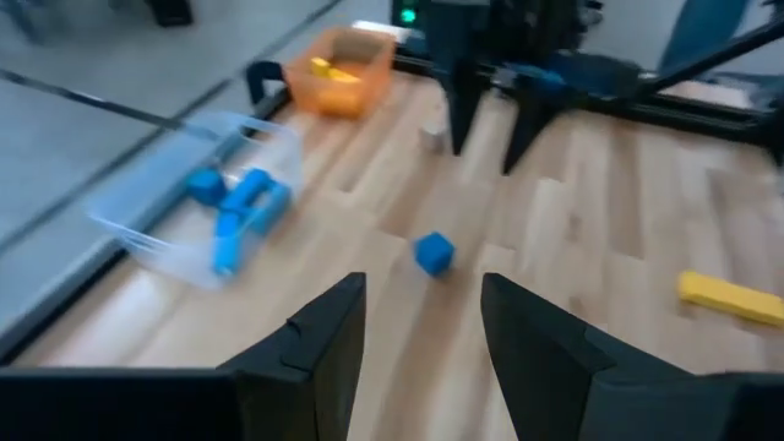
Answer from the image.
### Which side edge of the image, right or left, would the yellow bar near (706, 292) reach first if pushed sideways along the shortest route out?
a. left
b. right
b

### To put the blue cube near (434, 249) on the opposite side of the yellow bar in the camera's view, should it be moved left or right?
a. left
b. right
b

